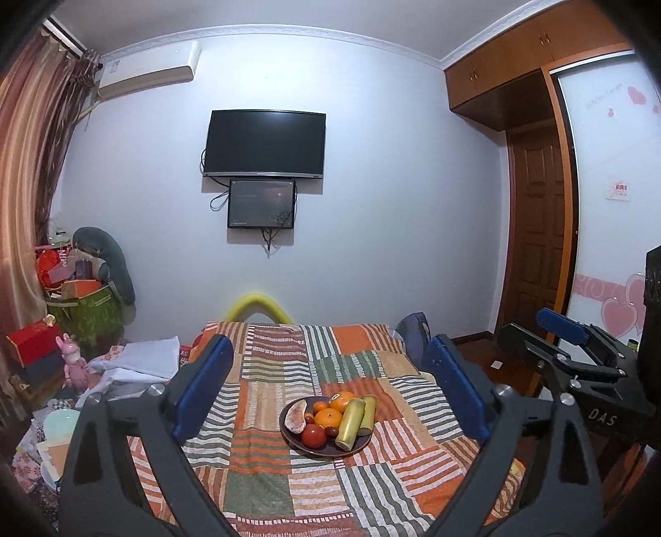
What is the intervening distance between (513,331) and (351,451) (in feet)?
1.331

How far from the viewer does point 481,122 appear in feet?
5.700

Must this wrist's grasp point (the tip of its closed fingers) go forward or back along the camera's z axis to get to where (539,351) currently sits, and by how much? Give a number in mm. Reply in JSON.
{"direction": "back", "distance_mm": 30}

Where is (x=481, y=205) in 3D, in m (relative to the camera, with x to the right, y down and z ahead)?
(1.299, -0.532, 1.880)

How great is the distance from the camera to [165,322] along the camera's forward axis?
1.422m

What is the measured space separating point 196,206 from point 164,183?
0.291 meters

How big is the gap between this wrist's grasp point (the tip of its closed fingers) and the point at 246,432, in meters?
0.447

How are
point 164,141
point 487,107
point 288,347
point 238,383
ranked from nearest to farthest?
point 238,383 → point 288,347 → point 164,141 → point 487,107

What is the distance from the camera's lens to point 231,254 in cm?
148.0

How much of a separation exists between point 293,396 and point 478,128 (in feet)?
8.002

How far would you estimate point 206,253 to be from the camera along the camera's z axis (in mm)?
1439

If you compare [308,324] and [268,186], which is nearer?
[268,186]

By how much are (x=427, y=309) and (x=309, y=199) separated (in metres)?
1.219

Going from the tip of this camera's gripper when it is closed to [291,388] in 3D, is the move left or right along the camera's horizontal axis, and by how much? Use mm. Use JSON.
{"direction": "left", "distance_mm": 104}

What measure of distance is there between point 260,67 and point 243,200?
3.283 ft

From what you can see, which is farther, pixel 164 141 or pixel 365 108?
pixel 365 108

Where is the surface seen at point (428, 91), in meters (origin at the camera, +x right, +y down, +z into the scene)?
(0.788, -1.428, 1.608)

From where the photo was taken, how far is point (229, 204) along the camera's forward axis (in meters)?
1.359

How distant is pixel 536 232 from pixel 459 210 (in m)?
0.729

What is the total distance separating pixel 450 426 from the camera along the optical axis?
0.452 metres

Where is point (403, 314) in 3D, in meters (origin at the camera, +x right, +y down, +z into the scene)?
(0.535, 0.357, 1.836)

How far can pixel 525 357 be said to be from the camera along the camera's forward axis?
0.106 m

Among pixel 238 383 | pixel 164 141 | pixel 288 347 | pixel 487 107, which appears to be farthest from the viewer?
pixel 487 107

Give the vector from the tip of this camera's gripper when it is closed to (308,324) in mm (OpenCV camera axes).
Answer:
(-154, 351, 1541)

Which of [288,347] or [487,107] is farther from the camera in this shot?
[487,107]

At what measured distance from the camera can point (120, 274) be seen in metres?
1.193

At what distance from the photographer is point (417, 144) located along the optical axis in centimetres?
165.5
